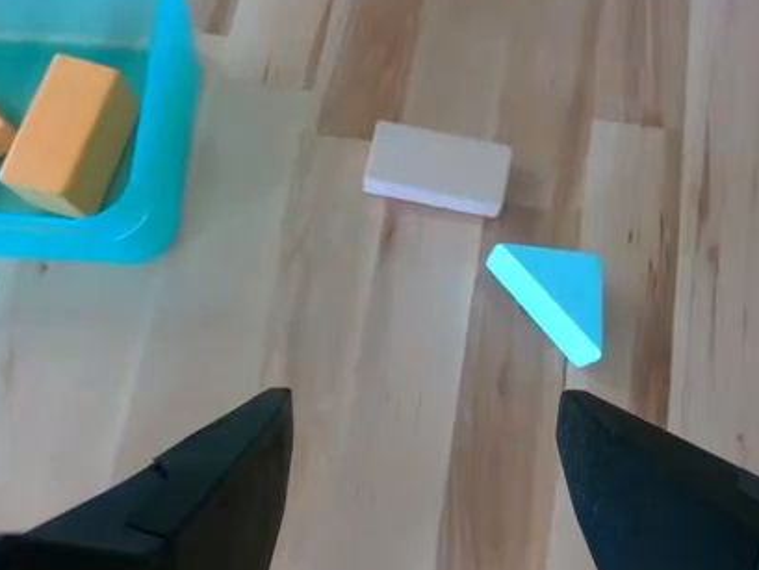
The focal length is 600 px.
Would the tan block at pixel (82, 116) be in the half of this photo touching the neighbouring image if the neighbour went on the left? Yes
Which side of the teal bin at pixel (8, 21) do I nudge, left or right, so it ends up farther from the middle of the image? Right
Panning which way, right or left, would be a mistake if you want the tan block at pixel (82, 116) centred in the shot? Right
